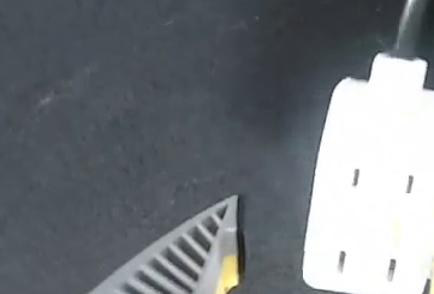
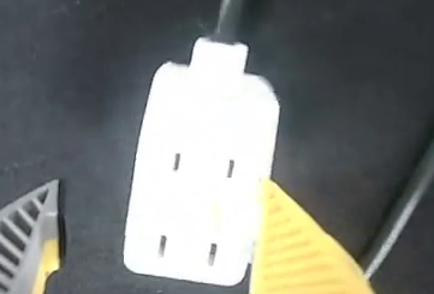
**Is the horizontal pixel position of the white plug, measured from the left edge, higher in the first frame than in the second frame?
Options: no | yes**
yes

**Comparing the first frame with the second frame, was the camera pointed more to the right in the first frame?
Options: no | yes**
no

